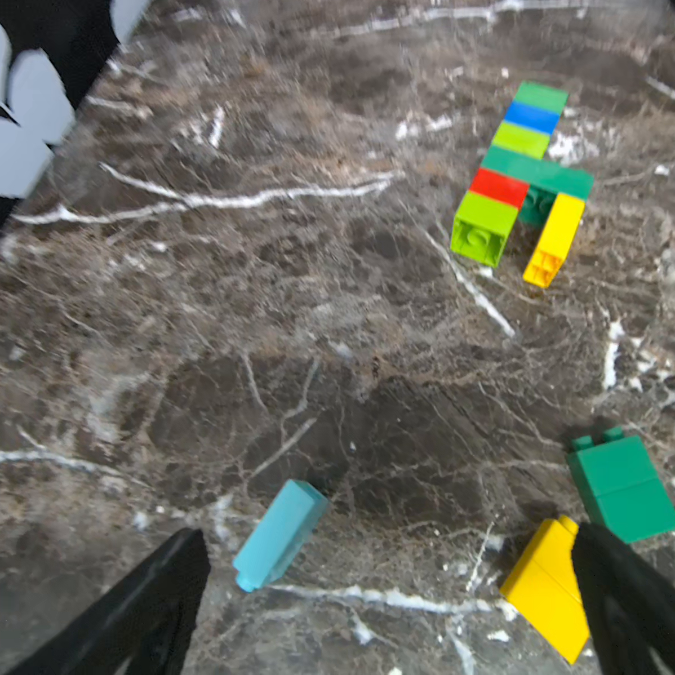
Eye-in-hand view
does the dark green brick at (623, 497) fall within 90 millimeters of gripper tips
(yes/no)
No.

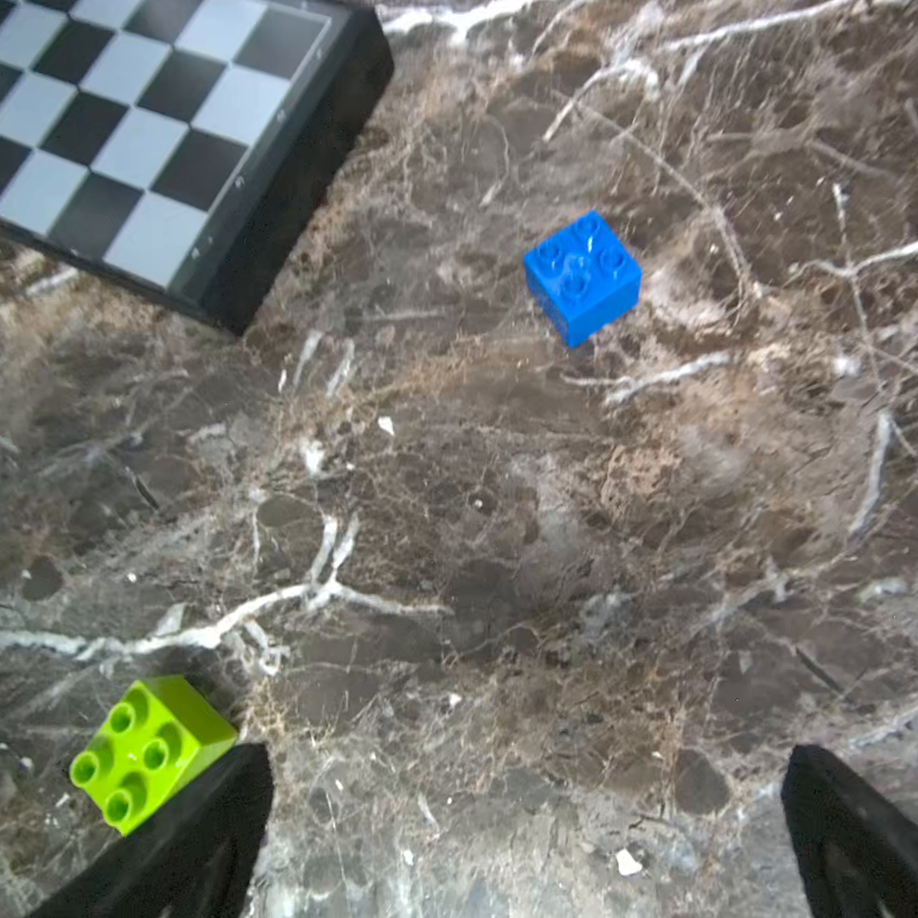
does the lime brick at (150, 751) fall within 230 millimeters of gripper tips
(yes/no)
Yes.

